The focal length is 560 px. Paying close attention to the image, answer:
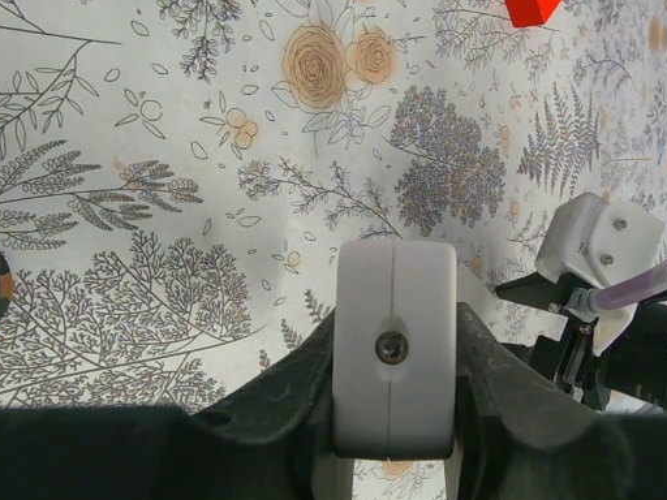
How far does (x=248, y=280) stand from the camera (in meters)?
0.263

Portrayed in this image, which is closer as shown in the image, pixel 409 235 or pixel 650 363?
pixel 650 363

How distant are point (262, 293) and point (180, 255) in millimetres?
45

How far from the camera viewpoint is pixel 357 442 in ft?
0.312

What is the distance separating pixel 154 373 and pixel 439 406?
6.75 inches

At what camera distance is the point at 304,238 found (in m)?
0.281

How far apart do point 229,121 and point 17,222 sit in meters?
0.087

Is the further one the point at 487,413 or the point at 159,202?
the point at 159,202

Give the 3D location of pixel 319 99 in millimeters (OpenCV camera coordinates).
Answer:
(-6, -73, 276)

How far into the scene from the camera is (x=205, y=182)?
24.2 centimetres

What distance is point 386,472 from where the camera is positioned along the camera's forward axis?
1.153ft

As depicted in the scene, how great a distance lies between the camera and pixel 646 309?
0.290 meters

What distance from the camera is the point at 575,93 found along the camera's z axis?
1.502 ft

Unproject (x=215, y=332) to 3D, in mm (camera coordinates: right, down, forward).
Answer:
(-50, 36, 255)

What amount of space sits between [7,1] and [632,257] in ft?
0.836

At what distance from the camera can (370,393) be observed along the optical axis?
0.096 m

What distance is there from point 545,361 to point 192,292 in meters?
0.178

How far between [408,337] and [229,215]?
169 millimetres

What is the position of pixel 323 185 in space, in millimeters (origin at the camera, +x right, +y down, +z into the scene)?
(-4, -32, 285)

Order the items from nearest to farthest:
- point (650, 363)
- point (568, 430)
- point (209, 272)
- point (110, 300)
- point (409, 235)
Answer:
point (568, 430)
point (110, 300)
point (209, 272)
point (650, 363)
point (409, 235)

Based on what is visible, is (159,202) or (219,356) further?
(219,356)

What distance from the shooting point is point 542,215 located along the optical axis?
0.448 m

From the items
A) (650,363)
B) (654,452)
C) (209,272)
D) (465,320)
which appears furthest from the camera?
(650,363)
